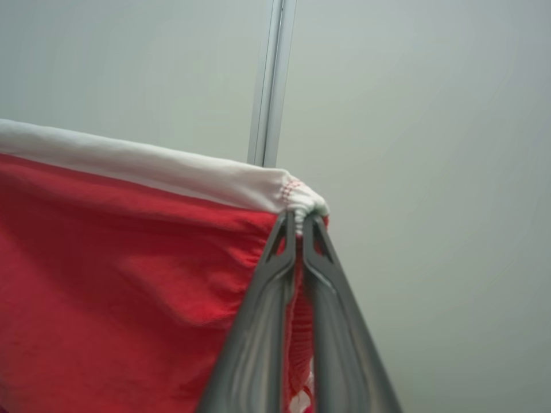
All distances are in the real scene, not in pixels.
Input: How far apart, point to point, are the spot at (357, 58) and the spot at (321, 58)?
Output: 3.1 inches
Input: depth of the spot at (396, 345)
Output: 22.3 inches
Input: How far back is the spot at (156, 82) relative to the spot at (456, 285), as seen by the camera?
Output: 7.5 inches
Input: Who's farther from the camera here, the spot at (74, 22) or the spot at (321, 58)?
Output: the spot at (74, 22)
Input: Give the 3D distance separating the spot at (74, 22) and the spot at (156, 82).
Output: 13.3 inches
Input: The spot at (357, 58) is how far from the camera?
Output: 22.5 inches
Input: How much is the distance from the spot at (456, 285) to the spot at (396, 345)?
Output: 7.0 inches
